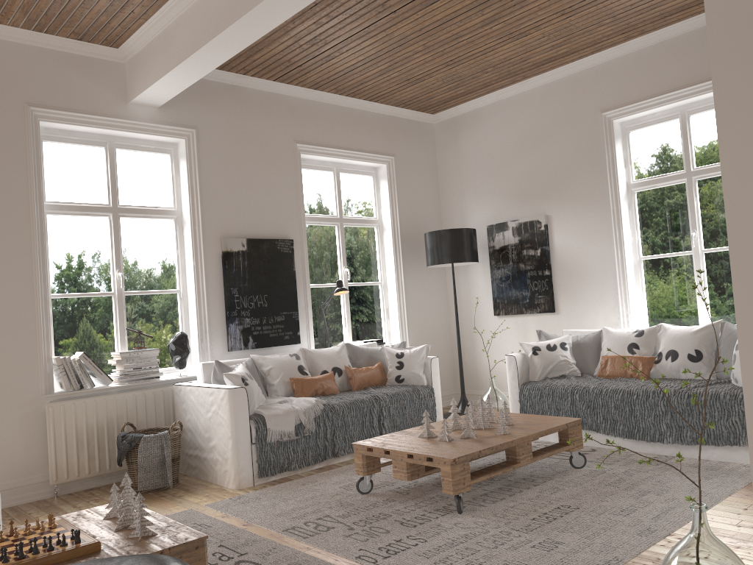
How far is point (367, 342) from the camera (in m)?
6.222
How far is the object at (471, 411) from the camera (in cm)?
407.2
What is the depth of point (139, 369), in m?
4.759
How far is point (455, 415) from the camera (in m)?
3.897
